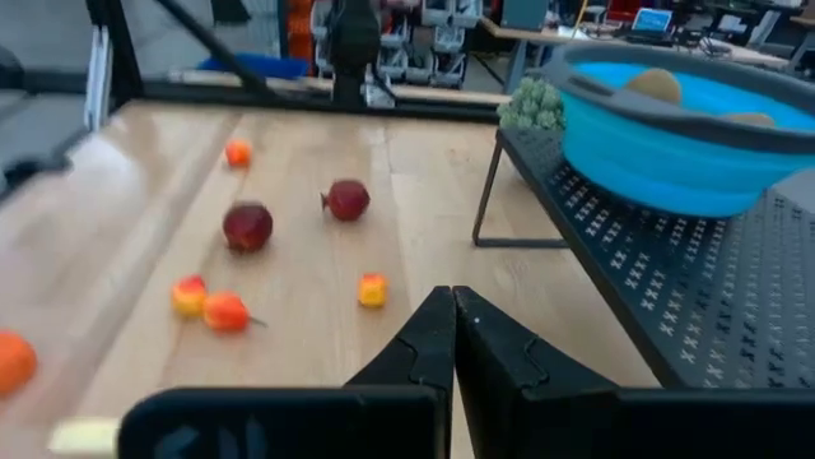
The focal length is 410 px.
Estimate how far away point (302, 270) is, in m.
0.403
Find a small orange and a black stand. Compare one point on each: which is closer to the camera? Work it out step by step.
Small orange: at (18, 356), depth ≈ 27.7 cm
Black stand: at (488, 242), depth ≈ 47.0 cm
Depths: 27.7 < 47.0
Answer: small orange
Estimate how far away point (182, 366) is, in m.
0.306
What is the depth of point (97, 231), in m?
0.414
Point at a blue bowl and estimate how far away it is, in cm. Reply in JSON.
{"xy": [692, 163], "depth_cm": 24.4}
